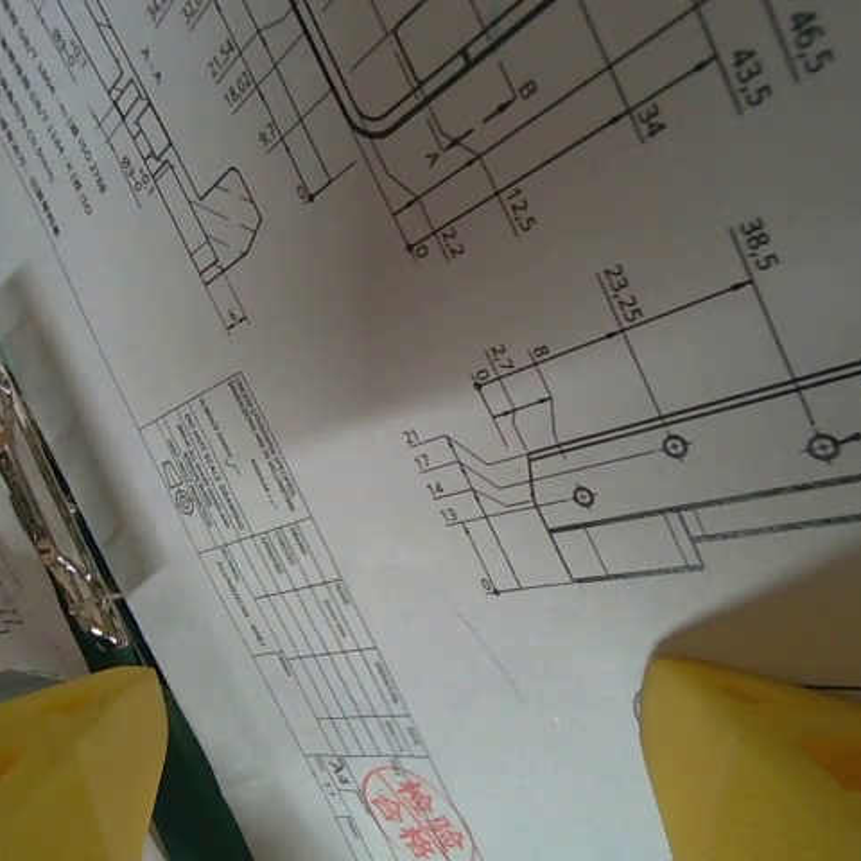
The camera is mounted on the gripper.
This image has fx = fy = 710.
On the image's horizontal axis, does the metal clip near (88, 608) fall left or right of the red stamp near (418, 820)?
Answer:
Left.
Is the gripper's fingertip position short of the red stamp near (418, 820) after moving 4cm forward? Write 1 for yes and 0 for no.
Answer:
0
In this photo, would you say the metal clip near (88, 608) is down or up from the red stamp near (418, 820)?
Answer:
Up.
